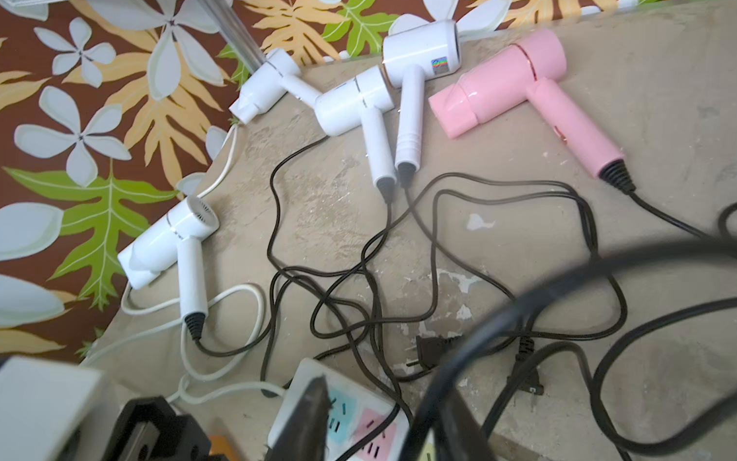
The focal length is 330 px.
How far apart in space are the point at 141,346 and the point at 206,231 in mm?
179

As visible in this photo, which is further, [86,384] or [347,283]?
[347,283]

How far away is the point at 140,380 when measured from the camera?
476 mm

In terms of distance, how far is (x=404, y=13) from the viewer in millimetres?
581

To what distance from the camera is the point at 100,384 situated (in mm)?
95

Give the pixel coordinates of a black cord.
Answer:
(669,252)

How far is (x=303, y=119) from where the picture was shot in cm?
62.4

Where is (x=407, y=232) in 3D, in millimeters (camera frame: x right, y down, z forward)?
(49, 1, 406)

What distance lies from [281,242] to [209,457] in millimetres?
329

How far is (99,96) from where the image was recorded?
1.833ft

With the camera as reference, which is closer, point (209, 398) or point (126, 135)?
point (209, 398)

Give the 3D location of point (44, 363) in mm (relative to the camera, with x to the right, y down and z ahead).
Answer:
(-82, 31, 87)

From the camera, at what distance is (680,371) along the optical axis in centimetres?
24.8

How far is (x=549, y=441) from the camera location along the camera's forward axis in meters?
0.263

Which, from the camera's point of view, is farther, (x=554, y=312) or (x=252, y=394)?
(x=252, y=394)

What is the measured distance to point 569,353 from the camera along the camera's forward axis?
0.282 meters

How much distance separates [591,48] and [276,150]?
0.517 m

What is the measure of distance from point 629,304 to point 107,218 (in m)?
0.761
